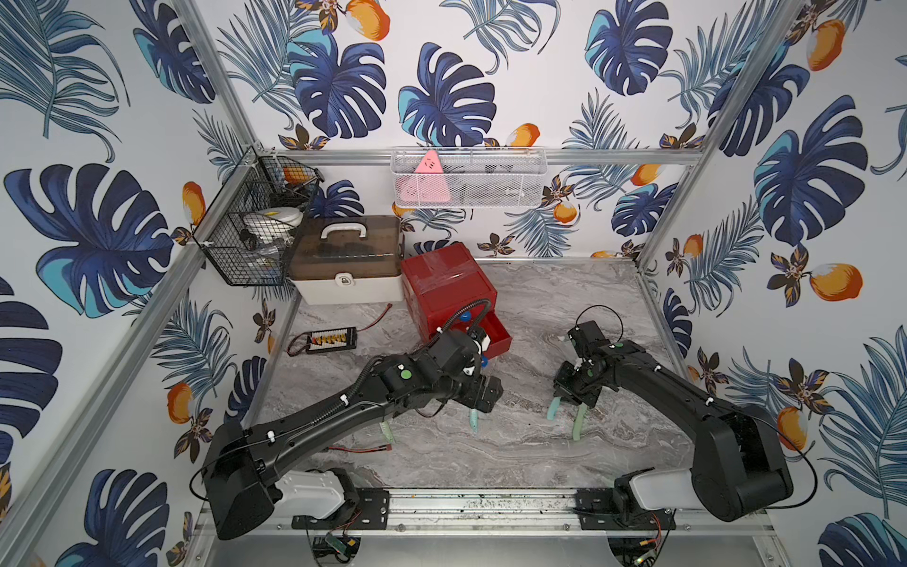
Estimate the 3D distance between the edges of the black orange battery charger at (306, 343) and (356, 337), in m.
0.142
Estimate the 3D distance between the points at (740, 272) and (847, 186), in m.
0.273
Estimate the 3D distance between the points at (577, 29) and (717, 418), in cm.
78.4
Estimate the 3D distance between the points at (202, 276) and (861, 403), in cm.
125.3
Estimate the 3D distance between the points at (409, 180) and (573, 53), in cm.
47.4
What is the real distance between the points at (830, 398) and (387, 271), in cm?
98.0
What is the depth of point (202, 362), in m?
0.770
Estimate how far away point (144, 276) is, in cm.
62.1
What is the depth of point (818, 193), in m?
0.654
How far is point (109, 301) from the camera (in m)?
0.556
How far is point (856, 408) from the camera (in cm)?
58.3
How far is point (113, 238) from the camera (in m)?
0.561
